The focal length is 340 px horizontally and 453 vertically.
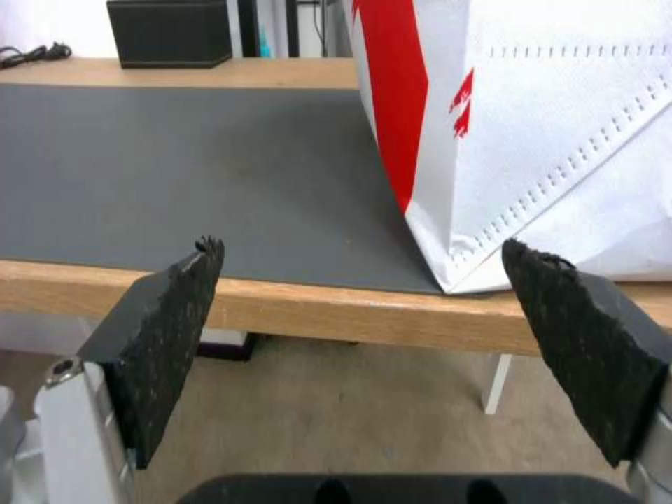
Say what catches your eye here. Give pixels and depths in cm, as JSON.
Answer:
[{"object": "bag", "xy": [547, 127], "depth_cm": 18.0}]

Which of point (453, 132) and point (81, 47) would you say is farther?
point (81, 47)

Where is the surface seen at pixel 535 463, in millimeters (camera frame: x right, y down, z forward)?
(570, 453, 976)

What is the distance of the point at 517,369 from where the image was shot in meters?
1.21

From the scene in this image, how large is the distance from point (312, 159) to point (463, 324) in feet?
0.72

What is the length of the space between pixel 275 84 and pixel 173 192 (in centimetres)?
32.8

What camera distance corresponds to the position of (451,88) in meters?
0.18

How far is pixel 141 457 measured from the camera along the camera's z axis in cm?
8.0

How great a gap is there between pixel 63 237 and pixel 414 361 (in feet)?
3.64

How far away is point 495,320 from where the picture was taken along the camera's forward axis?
0.21m

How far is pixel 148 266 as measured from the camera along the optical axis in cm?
25.3

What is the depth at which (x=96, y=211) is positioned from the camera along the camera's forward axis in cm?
31.0

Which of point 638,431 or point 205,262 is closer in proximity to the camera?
point 638,431

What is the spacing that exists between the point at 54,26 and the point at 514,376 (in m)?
1.54

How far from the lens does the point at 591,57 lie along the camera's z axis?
166 mm

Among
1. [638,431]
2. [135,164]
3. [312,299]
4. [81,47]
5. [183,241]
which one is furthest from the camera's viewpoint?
[81,47]

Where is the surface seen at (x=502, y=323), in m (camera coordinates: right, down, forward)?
(0.104, 0.033, 0.213)

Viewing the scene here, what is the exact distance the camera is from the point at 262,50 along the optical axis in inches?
41.85
